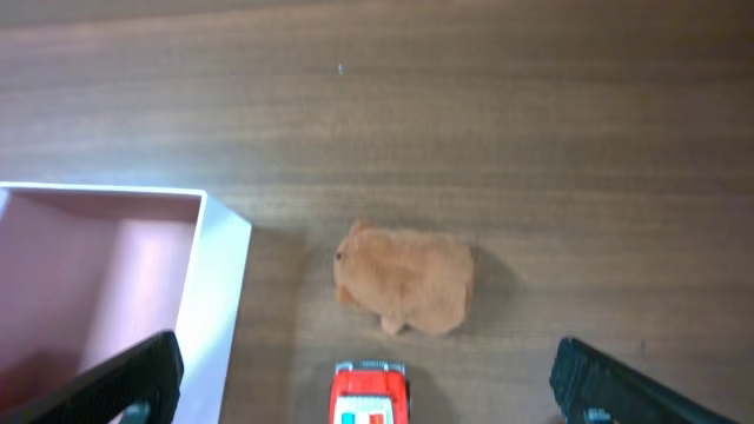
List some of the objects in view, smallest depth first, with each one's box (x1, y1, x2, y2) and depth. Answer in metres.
- brown plush toy: [333, 221, 474, 334], 0.260 m
- red toy car: [330, 360, 410, 424], 0.270 m
- white box: [0, 183, 251, 424], 0.373 m

